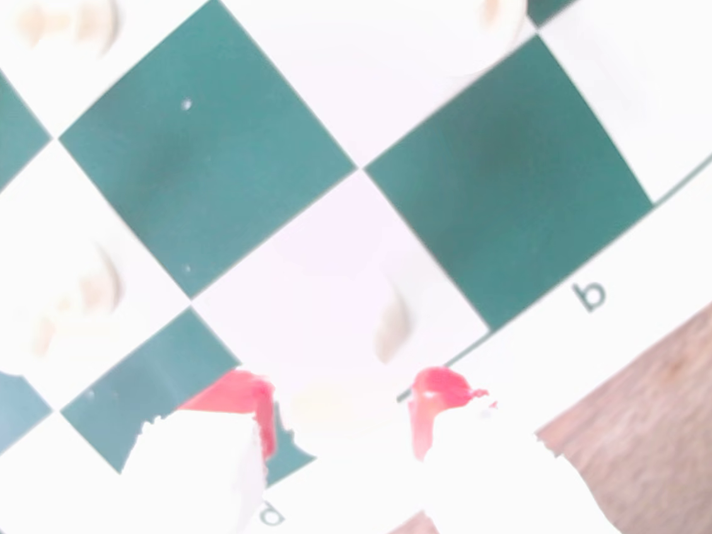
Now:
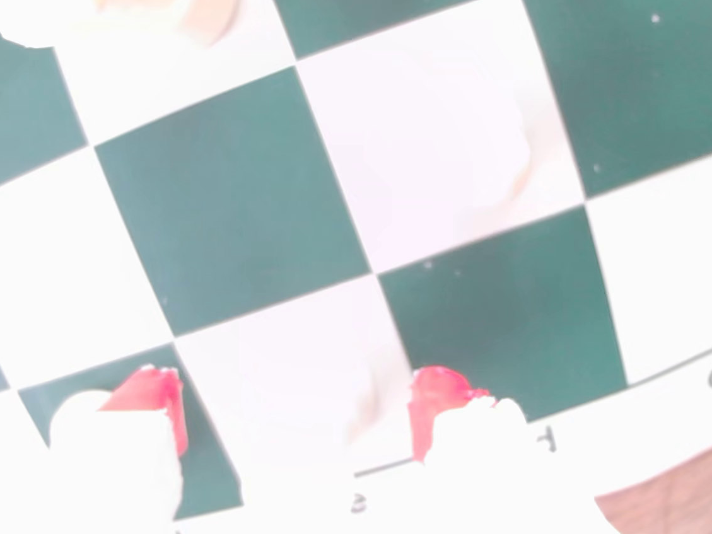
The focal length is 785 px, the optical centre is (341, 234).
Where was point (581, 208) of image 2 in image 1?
[188, 308]
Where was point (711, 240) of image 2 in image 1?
[342, 291]
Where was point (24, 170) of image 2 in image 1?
out of view
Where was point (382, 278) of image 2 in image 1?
[62, 411]
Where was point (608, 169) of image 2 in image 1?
[198, 265]
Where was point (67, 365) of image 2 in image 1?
out of view
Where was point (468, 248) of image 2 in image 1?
[112, 370]
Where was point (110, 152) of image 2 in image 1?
out of view
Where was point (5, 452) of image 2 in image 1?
out of view
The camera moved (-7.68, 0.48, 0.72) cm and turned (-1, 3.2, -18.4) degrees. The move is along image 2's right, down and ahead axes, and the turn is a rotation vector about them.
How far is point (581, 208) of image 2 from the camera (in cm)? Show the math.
Match in image 1: (188, 308)
Lens distortion: too large to triangulate
Depth by eye ≈ 12.6 cm
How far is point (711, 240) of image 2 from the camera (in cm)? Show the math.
Match in image 1: (342, 291)
Lens distortion: too large to triangulate
Depth by eye ≈ 12.7 cm
